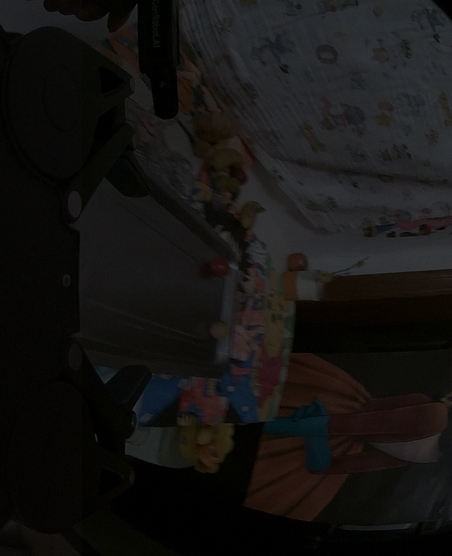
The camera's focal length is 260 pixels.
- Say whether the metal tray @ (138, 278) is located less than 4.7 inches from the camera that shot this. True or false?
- false
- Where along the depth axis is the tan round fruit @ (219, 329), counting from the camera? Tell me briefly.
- Approximately 14.1 inches.
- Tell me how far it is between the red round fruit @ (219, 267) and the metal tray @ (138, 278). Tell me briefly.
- About 5.6 inches apart.
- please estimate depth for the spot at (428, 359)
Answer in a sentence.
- I'd estimate 23.4 inches.
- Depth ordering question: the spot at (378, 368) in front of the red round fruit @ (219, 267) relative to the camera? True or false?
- false
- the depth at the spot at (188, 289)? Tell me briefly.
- 13.2 inches or so.
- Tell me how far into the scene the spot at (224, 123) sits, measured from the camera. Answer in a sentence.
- It's roughly 13.7 inches from the lens.
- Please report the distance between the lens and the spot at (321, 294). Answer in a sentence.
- I'd say 24.8 inches.
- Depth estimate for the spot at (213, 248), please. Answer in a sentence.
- I'd say 15.4 inches.
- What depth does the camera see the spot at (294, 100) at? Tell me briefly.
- Roughly 13.7 inches from the viewpoint.
